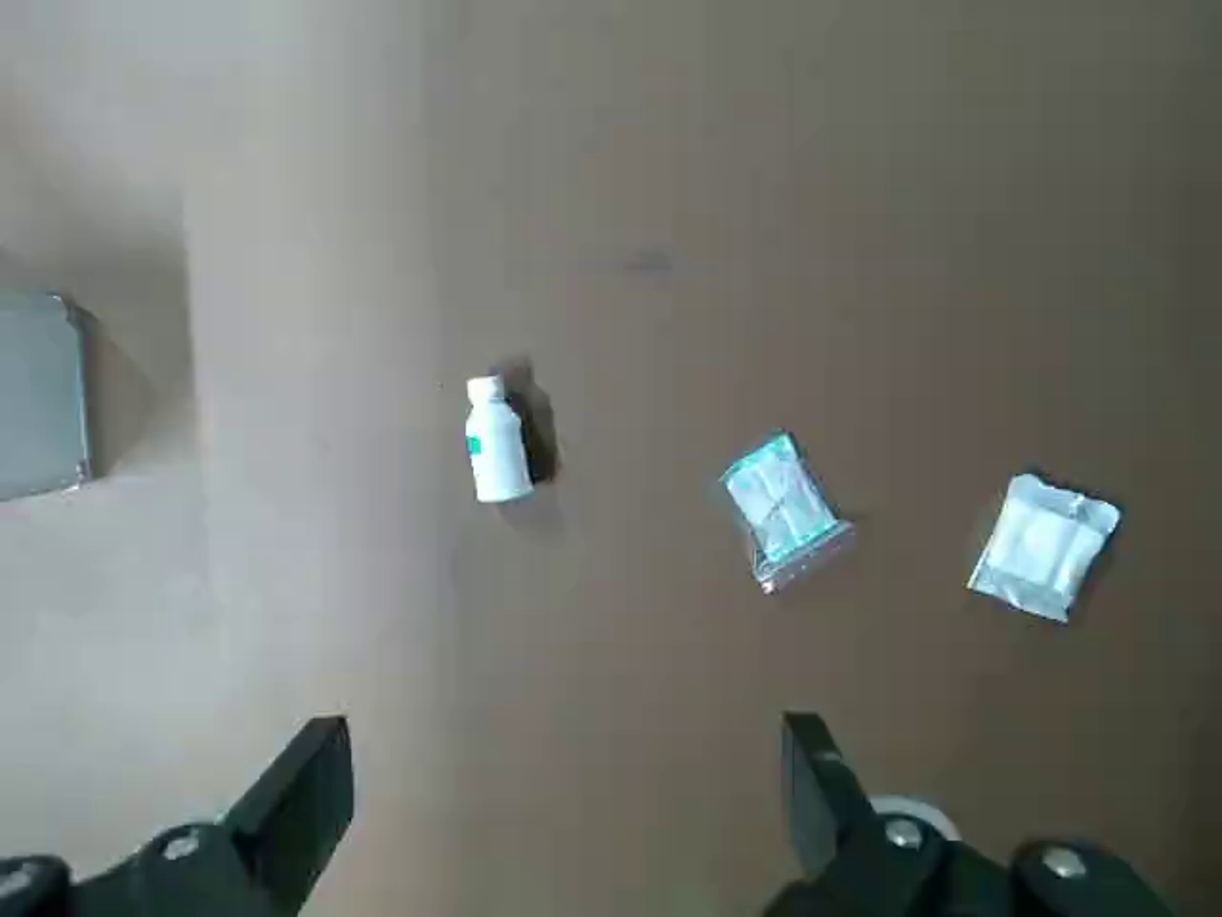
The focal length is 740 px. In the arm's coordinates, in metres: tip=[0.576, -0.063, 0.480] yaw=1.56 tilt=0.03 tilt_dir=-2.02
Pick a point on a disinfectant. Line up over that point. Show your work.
Disinfectant: pixel (499, 444)
Where the gripper would land: (622, 468)
Gap right in the picture ≈ -0.096 m
Gap up in the picture ≈ 0.026 m
Picture right, in the arm's axes = (cos(yaw), sin(yaw)) = (cos(1.56), sin(1.56)) = (0.011, 1.000)
Picture up, in the arm's axes = (-sin(yaw), cos(yaw)) = (-1.000, 0.011)
Move = gap right × picture right + gap up × picture up = -0.096 × (0.011, 1.000) + 0.026 × (-1.000, 0.011) = (-0.027, -0.096) m
New position = tip + move = (0.576, -0.063) + (-0.027, -0.096) = (0.549, -0.159) m
Distance to move = √((-0.027)² + (-0.096)²) = 0.100 m
Already lined up (within 0.02 m)? 0.100 ≥ 0.02, so no
